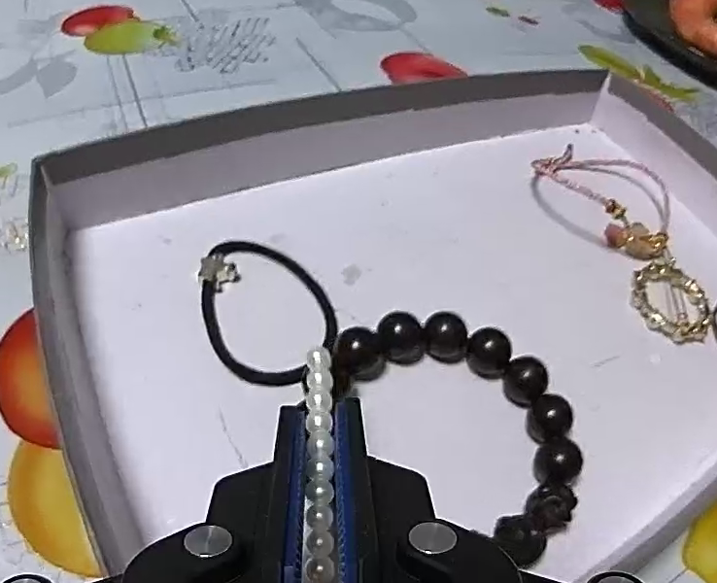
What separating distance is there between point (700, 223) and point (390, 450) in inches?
8.50

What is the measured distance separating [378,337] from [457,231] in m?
0.076

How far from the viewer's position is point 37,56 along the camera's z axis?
303 millimetres

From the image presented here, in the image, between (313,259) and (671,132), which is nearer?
(313,259)

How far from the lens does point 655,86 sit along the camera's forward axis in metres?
0.406

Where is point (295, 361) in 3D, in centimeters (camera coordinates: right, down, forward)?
(-1.9, 2.2, 18.4)

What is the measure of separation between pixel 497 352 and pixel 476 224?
7.6cm

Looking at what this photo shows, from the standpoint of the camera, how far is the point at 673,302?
230 millimetres

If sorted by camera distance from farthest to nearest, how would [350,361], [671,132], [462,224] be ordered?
[671,132]
[462,224]
[350,361]

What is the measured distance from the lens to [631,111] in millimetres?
297

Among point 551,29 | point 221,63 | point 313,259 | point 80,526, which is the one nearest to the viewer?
point 80,526

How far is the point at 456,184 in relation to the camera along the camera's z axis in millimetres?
260

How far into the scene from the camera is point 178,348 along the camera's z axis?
180 millimetres

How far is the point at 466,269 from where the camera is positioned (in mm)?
225

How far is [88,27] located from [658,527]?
15.82 inches

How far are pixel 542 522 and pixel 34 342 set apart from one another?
0.536ft

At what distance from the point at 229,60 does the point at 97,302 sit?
0.627 feet

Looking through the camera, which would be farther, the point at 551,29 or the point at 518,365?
the point at 551,29

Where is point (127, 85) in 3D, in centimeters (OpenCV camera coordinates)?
(-12.2, -10.9, 28.8)

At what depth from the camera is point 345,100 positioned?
234mm

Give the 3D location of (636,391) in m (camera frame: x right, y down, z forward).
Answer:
(0.100, 0.036, 0.196)

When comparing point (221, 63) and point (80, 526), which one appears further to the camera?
point (221, 63)

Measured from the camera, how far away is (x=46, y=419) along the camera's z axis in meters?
0.157
